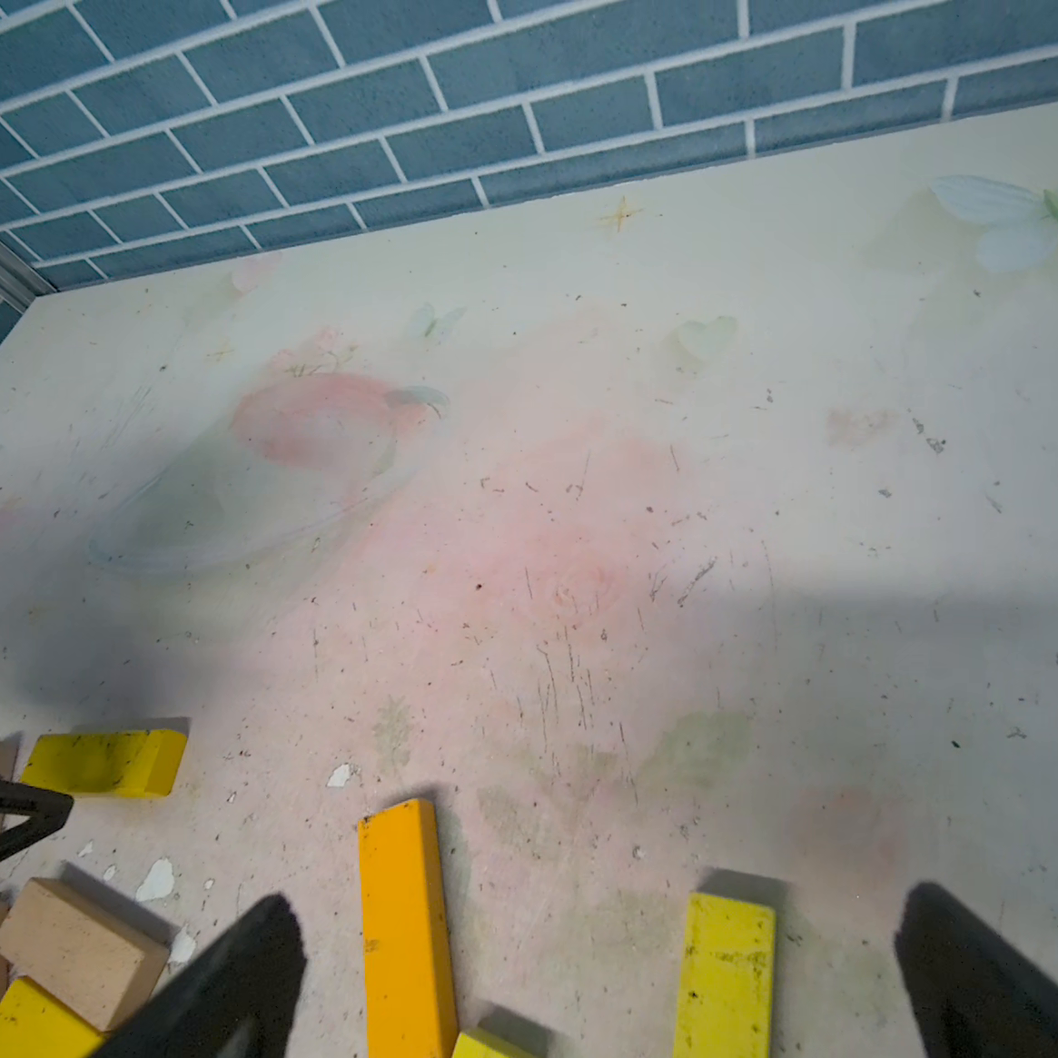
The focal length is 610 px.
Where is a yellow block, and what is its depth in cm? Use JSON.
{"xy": [409, 985], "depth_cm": 22.7}
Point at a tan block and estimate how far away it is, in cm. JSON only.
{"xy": [94, 963], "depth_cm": 26.9}
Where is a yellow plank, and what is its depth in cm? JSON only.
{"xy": [131, 762], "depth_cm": 31.4}
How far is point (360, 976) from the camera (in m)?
0.248
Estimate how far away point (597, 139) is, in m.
0.457
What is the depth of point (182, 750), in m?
0.325
